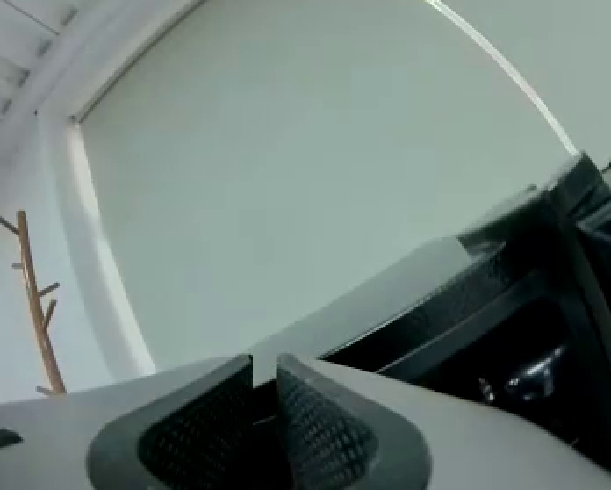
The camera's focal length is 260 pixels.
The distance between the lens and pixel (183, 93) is 96.4 cm.
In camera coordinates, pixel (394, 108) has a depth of 80.9 cm.
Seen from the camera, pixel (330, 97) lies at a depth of 84.7 cm.
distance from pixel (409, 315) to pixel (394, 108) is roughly 86.7 cm
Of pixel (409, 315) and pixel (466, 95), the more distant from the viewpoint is pixel (466, 95).
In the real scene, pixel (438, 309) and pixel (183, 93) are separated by 122.6 cm, point to point.
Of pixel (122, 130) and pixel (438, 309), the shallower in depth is pixel (438, 309).
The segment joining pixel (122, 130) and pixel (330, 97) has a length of 99.0 cm.
